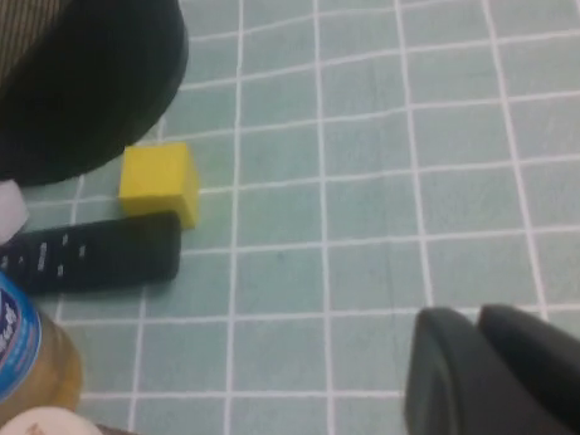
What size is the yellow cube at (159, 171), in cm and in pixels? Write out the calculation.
Actual span ~ 4.0 cm
Opposite edges: (159, 143), (159, 213)
Apparent span = 213 - 143 = 70 px
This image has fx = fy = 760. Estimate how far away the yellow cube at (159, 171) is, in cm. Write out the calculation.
Depth = focal length * actual span / apparent span = 760 * 4.0 / 70 = 43.4 cm
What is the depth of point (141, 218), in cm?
43.1
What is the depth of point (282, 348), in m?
0.392
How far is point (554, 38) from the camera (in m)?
0.443
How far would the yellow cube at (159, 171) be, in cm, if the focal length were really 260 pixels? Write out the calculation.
Depth = focal length * actual span / apparent span = 260 * 4.0 / 70 = 14.9 cm
